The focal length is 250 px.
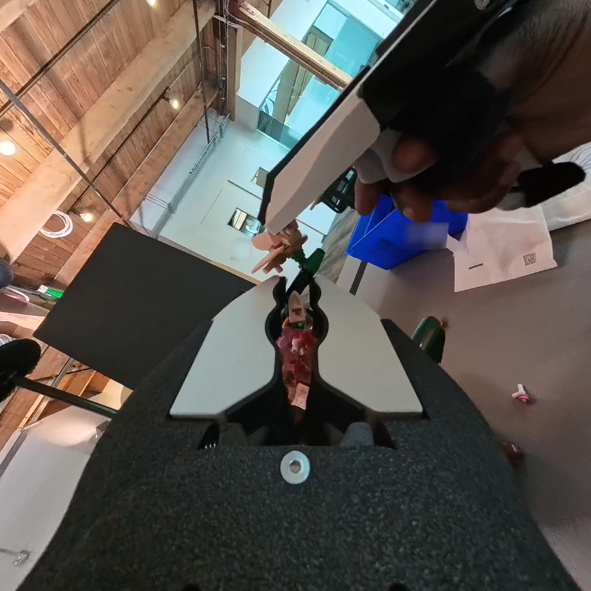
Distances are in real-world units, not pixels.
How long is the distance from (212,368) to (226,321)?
0.022 metres

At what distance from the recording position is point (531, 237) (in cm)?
24.9

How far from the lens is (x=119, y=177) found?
381.0 centimetres

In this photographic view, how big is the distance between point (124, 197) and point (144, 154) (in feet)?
2.604

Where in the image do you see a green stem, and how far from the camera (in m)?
(307, 263), 0.121 m

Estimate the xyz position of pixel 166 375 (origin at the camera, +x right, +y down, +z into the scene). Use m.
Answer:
(-0.038, 0.024, 0.074)

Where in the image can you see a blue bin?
(400,236)

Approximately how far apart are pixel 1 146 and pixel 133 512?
3.319 metres

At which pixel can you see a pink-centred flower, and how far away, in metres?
[296,348], 0.122 metres

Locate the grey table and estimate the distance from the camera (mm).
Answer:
(480, 479), 51 mm

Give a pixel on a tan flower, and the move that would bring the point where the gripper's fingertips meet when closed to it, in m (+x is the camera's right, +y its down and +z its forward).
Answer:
(275, 252), offset (-0.010, -0.011, -0.026)

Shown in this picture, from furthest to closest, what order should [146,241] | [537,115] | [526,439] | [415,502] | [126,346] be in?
[146,241]
[126,346]
[526,439]
[537,115]
[415,502]

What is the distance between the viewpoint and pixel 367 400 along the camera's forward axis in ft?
0.217

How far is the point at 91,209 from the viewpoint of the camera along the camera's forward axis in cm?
355.4

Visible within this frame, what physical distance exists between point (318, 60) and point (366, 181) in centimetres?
506.5

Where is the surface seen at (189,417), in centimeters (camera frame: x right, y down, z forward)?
(-2.7, 3.1, 6.3)

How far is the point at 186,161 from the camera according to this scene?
4837 mm

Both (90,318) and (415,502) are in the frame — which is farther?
(90,318)

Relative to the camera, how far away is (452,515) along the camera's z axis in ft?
0.141

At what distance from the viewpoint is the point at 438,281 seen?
0.377m

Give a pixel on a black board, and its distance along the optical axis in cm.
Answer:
(137, 307), 51.2 cm

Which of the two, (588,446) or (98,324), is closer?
(588,446)

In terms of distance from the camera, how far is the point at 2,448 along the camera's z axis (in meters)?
3.536
